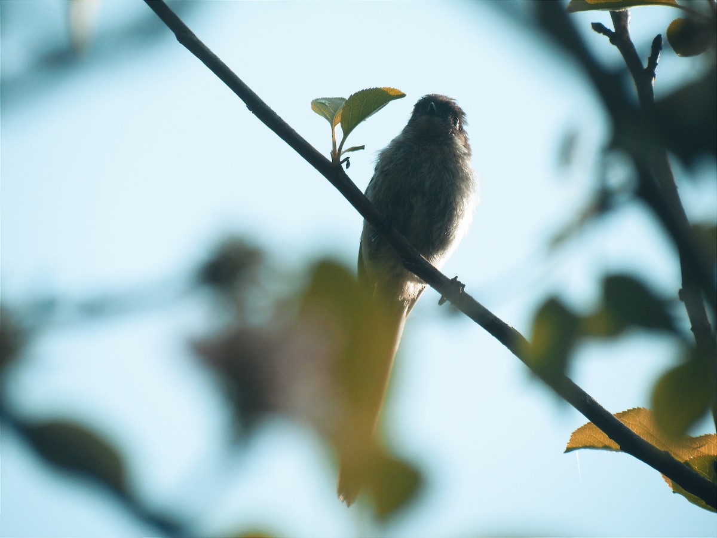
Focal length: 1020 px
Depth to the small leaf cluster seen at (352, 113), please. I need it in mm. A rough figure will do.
About 465 mm.

